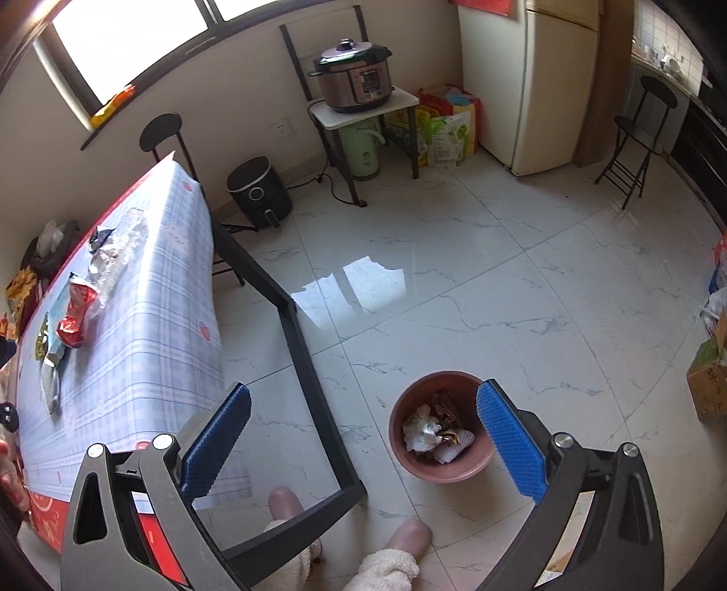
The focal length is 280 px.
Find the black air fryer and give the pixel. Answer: (259, 191)
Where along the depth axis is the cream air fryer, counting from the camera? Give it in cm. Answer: I'd need a view that shows the cream air fryer, and this one doesn't.
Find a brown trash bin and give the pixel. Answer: (443, 468)
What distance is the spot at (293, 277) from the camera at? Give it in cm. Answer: Around 113.1 cm.
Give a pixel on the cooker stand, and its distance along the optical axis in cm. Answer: (399, 102), 87.0 cm
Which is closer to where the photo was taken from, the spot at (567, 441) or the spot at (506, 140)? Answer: The spot at (567, 441) sits closer.
